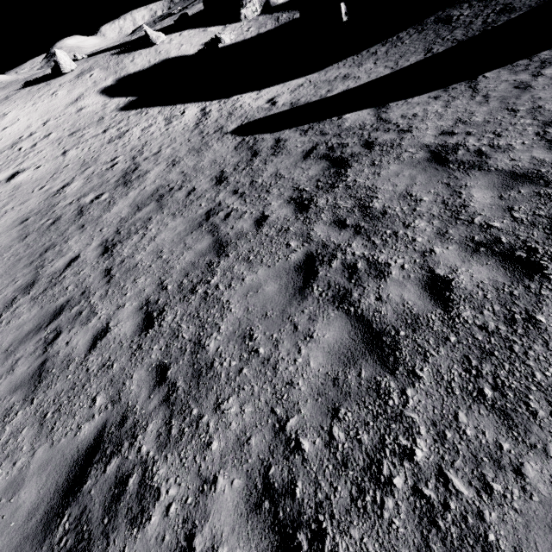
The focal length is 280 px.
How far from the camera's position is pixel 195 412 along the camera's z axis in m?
3.49

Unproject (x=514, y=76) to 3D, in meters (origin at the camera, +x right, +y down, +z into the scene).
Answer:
(6.97, -5.83, 8.06)

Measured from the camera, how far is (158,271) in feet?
20.8

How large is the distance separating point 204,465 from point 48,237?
10497 millimetres

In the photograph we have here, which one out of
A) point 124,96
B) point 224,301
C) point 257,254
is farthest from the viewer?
point 124,96

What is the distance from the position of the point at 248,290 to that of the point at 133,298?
273 centimetres

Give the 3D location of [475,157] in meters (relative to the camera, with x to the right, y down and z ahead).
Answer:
(4.09, -2.43, 5.65)

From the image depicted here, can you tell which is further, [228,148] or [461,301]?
[228,148]

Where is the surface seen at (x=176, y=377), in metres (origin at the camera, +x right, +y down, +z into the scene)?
(-1.44, 1.47, 4.00)

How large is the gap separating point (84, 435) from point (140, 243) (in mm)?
5046

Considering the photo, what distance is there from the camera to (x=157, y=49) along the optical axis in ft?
90.4

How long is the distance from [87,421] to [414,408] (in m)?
4.31

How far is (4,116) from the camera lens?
74.5 ft

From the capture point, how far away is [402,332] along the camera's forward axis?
336 cm

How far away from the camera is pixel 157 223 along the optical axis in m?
8.24

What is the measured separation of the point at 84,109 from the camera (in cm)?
2202

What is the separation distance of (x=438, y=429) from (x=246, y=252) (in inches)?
169

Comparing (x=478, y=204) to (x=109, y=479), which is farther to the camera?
(x=478, y=204)

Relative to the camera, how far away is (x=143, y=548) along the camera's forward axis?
2.65 metres

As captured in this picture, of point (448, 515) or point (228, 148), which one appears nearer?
point (448, 515)

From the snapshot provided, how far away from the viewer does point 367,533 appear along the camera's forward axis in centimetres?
222

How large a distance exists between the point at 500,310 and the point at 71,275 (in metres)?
9.18

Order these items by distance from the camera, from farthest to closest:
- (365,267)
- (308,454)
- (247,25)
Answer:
1. (247,25)
2. (365,267)
3. (308,454)
